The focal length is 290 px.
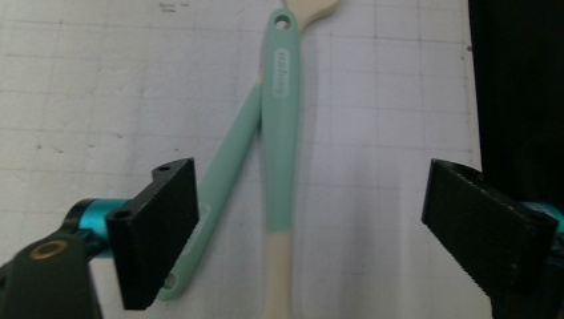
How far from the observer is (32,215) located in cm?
13.5

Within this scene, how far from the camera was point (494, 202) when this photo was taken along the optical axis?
2.63 inches

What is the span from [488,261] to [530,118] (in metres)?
0.21

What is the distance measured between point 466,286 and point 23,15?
0.26 meters

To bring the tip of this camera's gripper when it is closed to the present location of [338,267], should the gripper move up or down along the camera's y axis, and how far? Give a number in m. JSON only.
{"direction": "down", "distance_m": 0.043}

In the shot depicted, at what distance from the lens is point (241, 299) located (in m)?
0.13

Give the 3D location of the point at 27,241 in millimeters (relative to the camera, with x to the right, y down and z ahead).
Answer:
(-118, 38, 133)

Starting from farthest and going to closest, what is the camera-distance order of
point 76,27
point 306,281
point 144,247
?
point 76,27
point 306,281
point 144,247

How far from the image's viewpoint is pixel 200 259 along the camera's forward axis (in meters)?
0.13

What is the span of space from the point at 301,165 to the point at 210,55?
0.242 feet

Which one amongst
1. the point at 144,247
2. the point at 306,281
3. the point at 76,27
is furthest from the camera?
the point at 76,27

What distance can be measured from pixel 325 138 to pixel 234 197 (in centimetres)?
5.2

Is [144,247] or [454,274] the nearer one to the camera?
[144,247]

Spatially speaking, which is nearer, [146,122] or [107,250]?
[107,250]

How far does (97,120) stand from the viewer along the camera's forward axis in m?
0.14

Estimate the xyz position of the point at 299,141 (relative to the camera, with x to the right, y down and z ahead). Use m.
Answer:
(0.009, -0.009, 0.142)

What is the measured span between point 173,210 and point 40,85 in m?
0.12

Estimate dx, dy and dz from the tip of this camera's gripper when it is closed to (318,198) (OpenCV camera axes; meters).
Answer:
(0.008, 0.011, 0.024)

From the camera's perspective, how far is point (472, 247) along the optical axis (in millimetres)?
74

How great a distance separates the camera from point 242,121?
0.14 metres

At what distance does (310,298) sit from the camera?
13.0 cm

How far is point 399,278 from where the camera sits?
13.2 centimetres

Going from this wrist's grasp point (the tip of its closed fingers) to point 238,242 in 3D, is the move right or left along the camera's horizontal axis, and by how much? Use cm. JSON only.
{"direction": "left", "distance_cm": 3.0}

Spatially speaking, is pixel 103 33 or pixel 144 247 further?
pixel 103 33

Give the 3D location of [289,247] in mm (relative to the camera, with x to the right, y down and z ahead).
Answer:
(3, 41, 132)

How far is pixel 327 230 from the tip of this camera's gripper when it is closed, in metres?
0.04

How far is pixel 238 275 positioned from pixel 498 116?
0.22 meters
